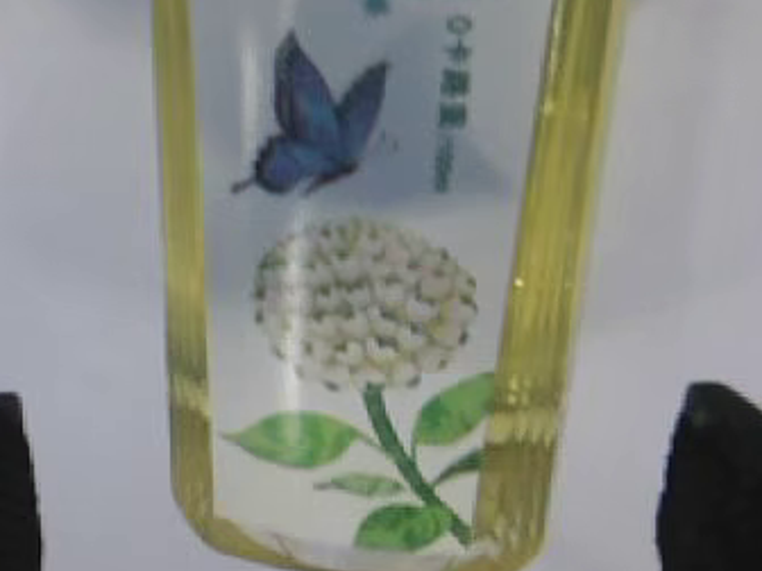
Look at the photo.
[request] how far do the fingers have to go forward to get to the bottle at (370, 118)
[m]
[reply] 0.020
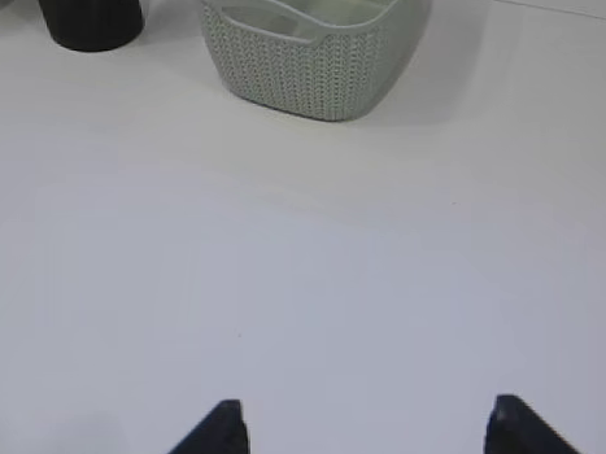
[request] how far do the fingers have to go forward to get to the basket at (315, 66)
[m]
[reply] 0.379
